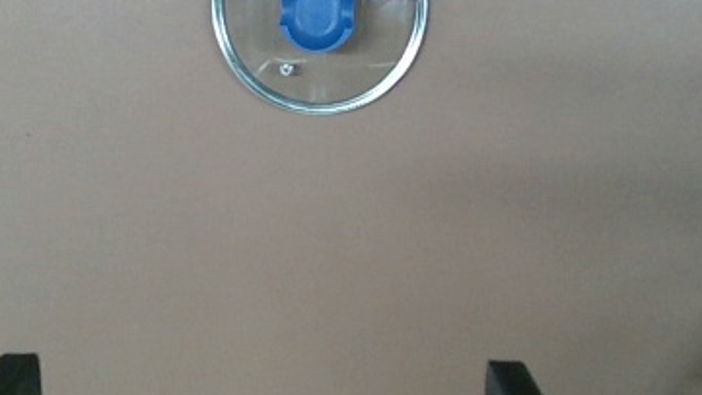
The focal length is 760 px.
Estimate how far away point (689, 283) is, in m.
0.644
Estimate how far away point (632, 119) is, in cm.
61.9
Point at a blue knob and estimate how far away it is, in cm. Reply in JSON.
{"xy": [315, 2], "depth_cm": 55.1}
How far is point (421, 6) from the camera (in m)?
0.607
